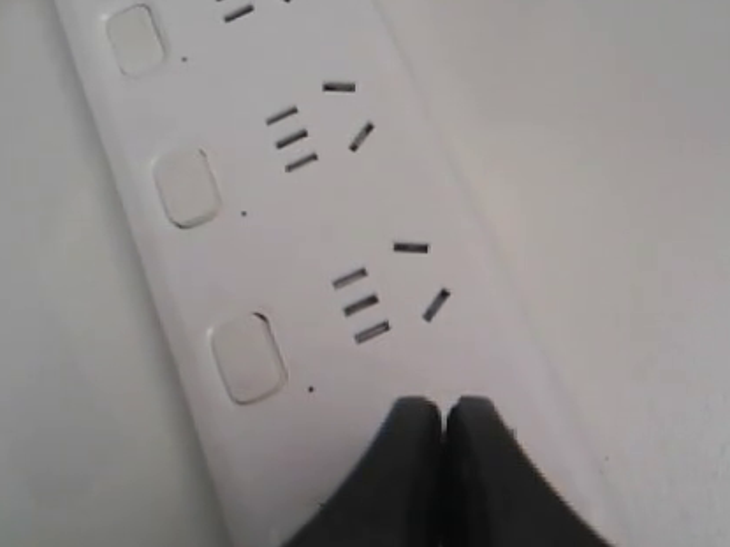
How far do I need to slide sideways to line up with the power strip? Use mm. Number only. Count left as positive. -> 24
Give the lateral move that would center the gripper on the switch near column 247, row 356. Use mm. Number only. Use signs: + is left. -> 39
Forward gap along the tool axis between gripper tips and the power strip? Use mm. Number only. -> 71
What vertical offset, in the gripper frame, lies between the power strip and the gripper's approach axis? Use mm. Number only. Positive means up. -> 7
